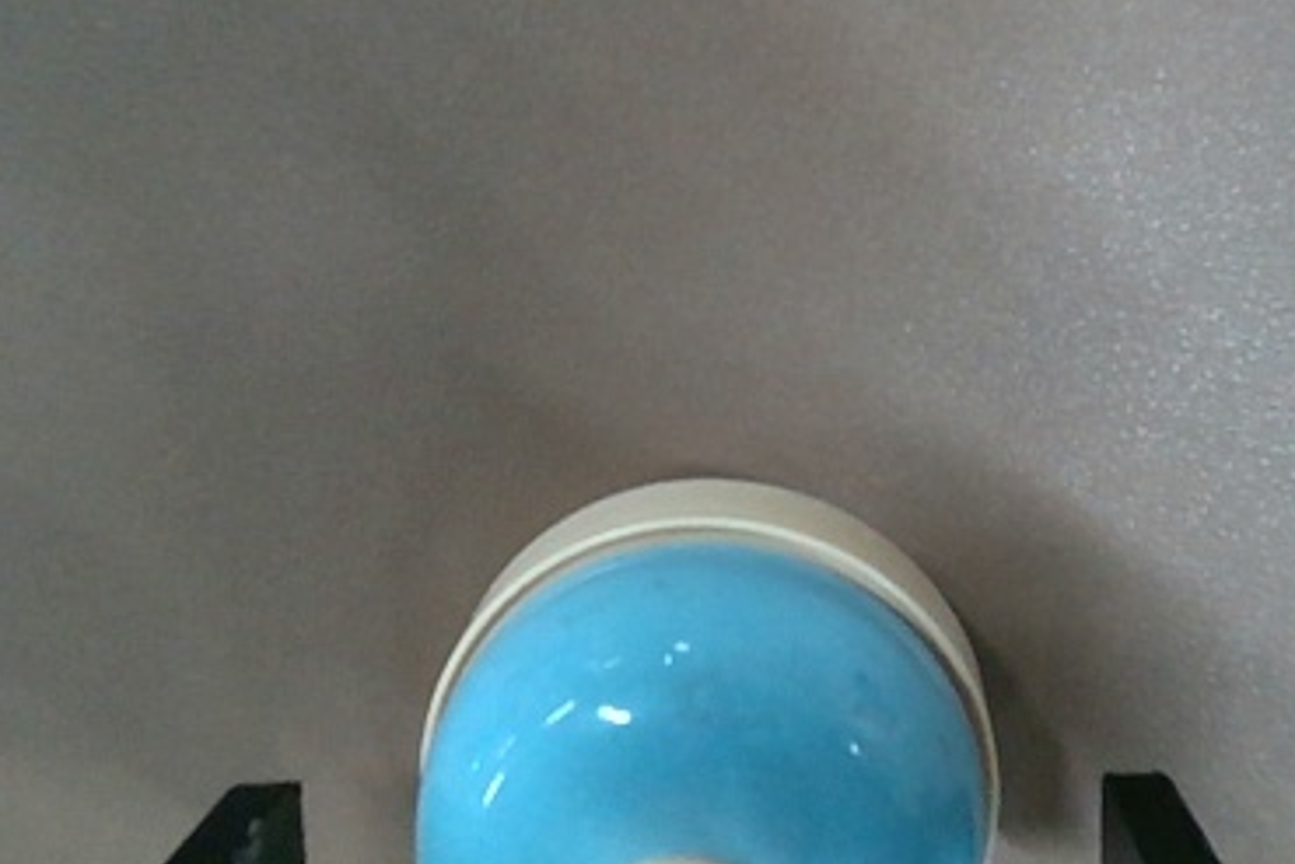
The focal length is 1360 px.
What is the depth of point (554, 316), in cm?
15.2
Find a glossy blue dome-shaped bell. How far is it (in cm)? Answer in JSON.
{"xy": [708, 785], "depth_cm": 12.1}
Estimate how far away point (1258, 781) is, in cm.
15.9
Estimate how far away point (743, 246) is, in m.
0.150
